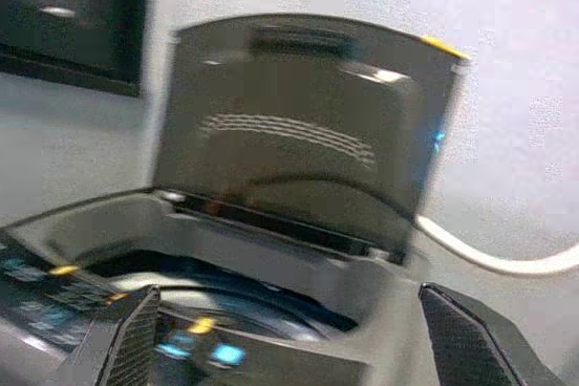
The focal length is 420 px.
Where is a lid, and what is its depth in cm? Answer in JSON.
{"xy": [304, 119], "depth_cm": 56.5}
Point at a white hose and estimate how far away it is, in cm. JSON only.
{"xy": [561, 262], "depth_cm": 46.7}
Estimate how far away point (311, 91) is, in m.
0.55
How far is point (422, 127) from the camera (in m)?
0.50
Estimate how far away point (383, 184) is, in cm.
53.0
